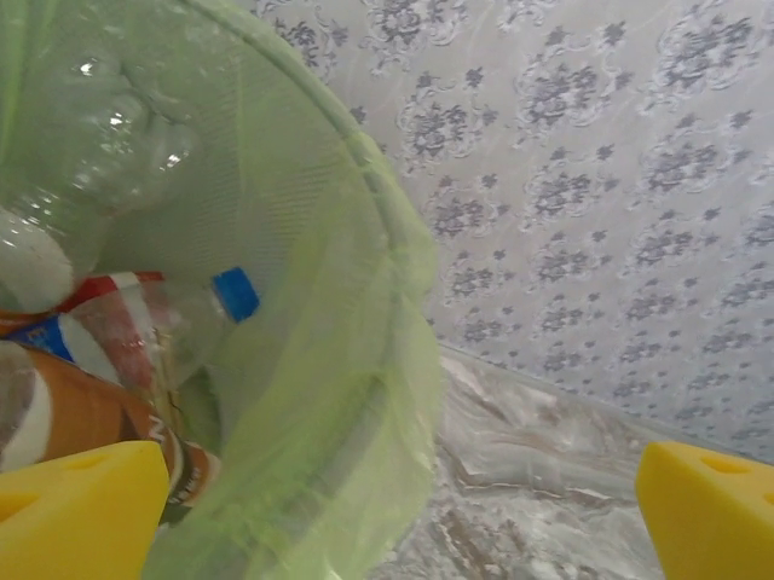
Which direction would be a mistaken instruction for sliding from the bottle at column 146, row 335 over to the lime-green bag liner in this image, left or right?
Answer:
left
From the camera's view, the space between the bottle at column 146, row 335 and the lime-green bag liner lies on which side of the bottle at column 146, row 335, left or right?
Answer:
right
